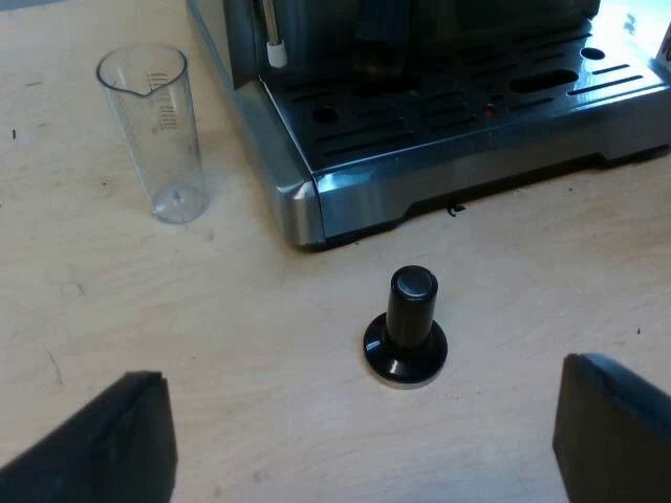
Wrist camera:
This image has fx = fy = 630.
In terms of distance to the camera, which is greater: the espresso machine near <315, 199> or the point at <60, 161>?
point at <60, 161>
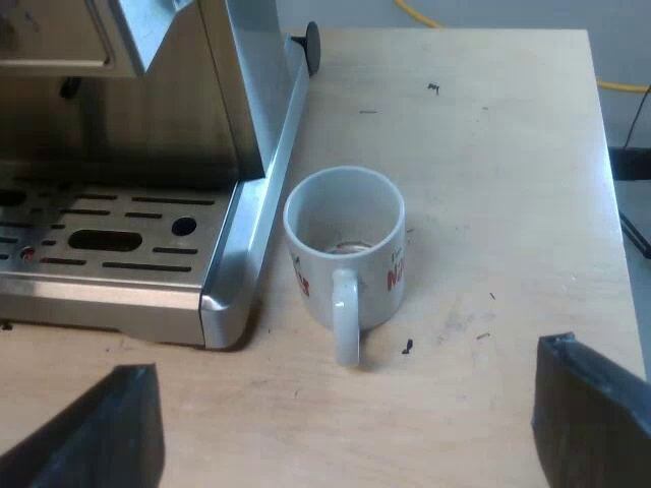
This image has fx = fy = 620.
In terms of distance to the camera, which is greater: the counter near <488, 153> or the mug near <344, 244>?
counter
